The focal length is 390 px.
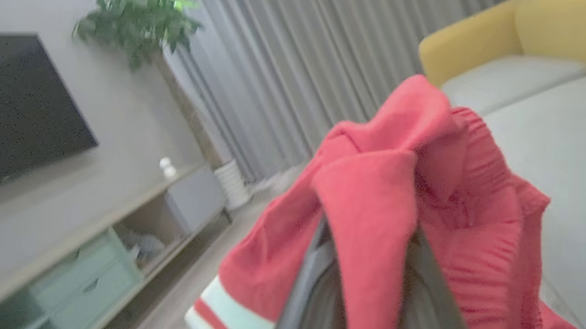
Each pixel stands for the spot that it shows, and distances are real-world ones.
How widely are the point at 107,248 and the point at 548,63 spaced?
225.4cm

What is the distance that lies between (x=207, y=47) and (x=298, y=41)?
85.2 centimetres

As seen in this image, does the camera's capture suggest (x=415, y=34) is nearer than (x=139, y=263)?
No

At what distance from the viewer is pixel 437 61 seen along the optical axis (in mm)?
2536

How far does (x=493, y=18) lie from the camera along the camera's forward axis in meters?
2.298

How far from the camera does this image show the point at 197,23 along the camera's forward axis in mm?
2992

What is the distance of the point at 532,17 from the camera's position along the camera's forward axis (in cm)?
190.0

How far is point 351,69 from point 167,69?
151.4 cm

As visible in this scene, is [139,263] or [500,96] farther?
[139,263]

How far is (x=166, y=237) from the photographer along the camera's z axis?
8.288ft

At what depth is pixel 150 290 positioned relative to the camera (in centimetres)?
240.1

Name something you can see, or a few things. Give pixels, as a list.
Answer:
- red garment (460, 186)

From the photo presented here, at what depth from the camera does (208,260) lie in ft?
7.933

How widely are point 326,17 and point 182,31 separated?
4.000 feet

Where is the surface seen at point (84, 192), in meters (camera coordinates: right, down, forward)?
(-1.160, 0.155, 2.415)

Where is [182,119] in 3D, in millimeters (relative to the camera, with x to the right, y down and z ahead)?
(-917, -383, 3480)

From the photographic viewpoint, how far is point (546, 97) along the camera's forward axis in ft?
3.769

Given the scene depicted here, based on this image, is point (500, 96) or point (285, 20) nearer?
point (500, 96)
